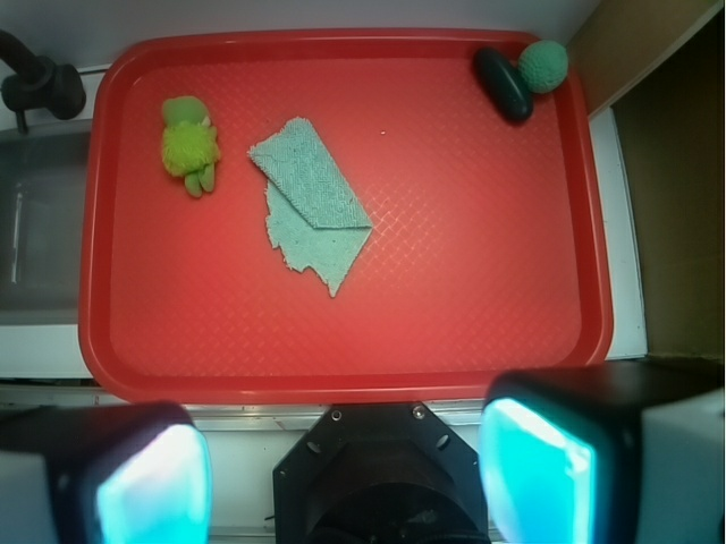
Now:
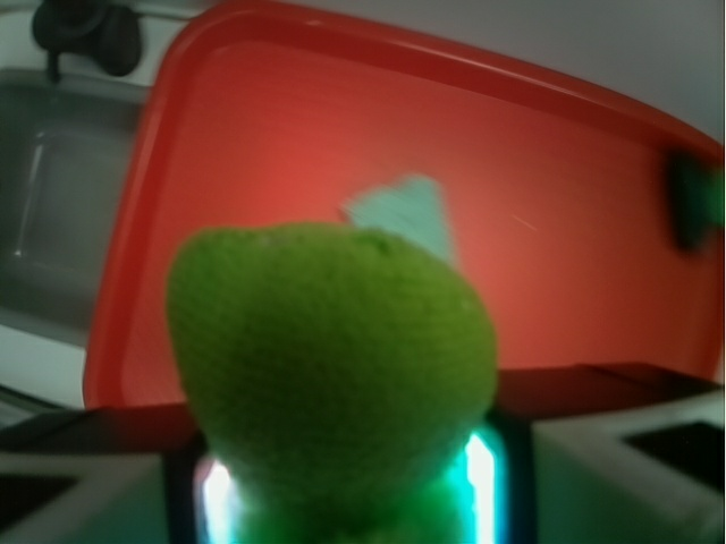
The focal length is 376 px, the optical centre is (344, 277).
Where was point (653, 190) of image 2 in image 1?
[481, 82]
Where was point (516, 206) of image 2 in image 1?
[377, 122]
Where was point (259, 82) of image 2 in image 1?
[169, 92]
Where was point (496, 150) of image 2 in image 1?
[350, 89]
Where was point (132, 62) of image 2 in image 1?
[78, 105]
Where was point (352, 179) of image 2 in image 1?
[251, 137]
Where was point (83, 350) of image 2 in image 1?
[75, 326]
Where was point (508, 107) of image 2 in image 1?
[350, 58]
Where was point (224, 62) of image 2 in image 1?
[142, 87]
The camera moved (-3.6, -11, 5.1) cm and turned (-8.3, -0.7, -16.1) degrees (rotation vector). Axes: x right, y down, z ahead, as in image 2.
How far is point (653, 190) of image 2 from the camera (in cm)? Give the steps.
Match in image 1: (481, 82)
Lens distortion: too large to triangulate
Depth by eye ≈ 22.7 cm
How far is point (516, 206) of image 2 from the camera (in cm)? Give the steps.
Match in image 1: (377, 122)
Lens distortion: small
Corrected for the turn = (377, 122) rotated by (8.3, 0.7, 16.1) degrees = (437, 72)
Parallax in y = 72 − 206 = -134 px
Pixels from centre = 72 − 277 = -205 px
Depth = (focal length × move down − pixels from centre × move ahead) ÷ parallax = (376 × (-11) − (-205) × 5.1) ÷ (-134) = (-4136 − (-1045.5)) ÷ (-134) = -3090.5 ÷ (-134) = 23.1 cm
